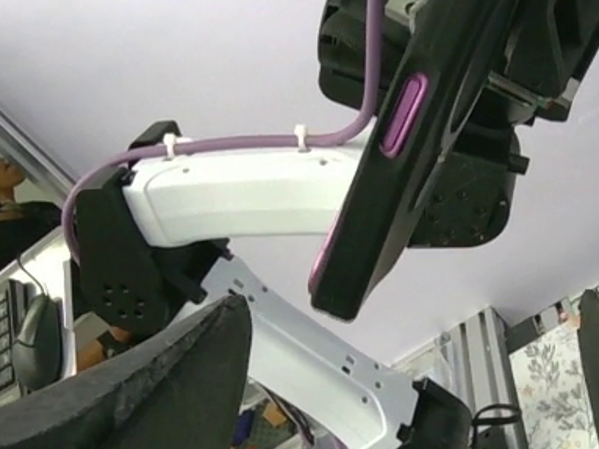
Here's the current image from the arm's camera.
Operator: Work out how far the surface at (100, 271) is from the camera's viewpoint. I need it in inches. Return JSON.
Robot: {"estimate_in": 19.2}
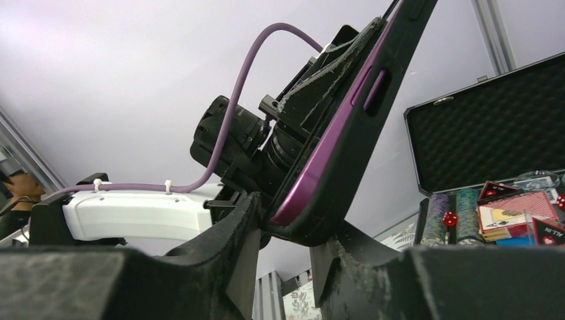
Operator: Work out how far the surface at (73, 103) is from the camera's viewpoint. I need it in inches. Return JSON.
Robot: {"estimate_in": 24.0}
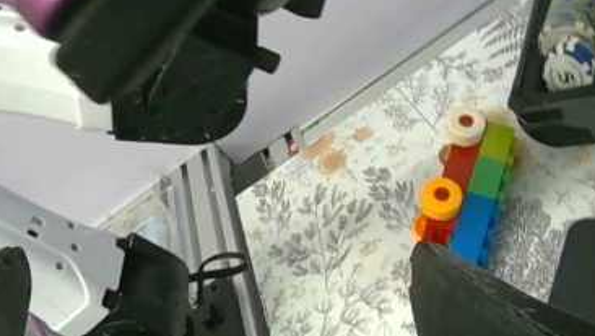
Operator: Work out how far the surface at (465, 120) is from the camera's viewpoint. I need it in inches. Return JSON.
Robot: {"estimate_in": 20.6}
